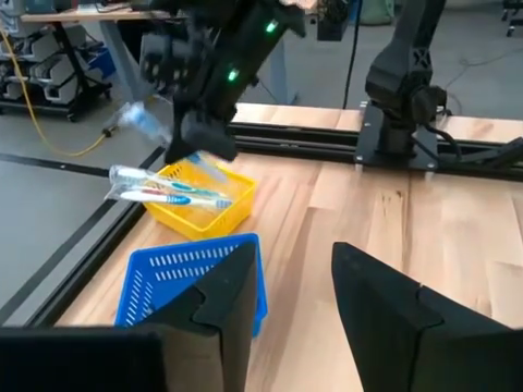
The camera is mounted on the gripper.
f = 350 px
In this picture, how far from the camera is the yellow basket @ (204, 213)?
Approximately 496 millimeters
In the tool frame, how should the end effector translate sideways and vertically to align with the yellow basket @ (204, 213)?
96 millimeters to the left and 133 millimeters down
